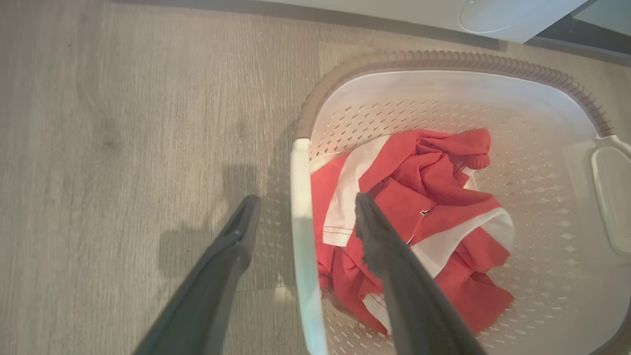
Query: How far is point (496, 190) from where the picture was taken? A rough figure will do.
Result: 30 cm
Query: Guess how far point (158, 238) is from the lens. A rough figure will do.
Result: 25 cm
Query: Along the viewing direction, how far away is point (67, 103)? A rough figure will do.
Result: 25 cm
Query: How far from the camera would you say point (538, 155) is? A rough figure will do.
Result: 25 cm
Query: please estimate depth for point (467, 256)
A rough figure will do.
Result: 23 cm
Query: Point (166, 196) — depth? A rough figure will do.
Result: 26 cm
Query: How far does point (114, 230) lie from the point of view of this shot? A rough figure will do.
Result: 24 cm
